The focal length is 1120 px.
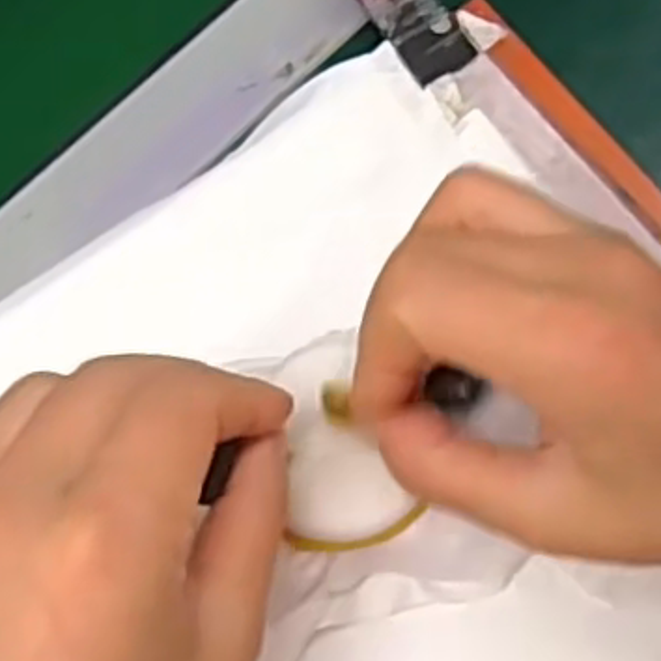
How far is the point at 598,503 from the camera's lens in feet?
0.85

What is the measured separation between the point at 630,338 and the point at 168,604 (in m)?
0.11

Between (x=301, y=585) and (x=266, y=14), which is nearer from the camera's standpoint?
(x=301, y=585)

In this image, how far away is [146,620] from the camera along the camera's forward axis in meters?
0.23

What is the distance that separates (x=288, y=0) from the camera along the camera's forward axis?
393mm

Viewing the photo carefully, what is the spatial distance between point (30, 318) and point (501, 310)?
17.4cm

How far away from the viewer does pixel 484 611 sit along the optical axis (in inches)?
12.52

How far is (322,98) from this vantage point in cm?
37.0

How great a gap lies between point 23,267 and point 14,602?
0.602ft

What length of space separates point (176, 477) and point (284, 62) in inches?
7.67

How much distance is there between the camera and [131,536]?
22.6 centimetres

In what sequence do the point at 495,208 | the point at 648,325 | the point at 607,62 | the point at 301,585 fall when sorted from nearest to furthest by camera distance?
1. the point at 648,325
2. the point at 495,208
3. the point at 301,585
4. the point at 607,62

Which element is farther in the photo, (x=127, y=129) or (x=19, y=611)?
(x=127, y=129)

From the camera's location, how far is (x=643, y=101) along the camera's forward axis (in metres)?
0.36

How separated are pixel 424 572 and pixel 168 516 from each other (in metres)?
0.11

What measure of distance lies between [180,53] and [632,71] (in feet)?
0.51

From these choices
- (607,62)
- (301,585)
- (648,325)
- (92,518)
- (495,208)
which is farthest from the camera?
(607,62)

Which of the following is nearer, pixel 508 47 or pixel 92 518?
pixel 92 518

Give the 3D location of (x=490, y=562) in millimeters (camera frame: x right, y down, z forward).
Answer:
(45, 64, 317)

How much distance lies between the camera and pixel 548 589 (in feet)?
1.05

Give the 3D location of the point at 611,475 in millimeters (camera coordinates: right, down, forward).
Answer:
(64, 33, 253)

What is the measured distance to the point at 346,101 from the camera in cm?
36.8

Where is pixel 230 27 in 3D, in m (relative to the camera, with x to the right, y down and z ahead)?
(-0.035, -0.106, 0.390)
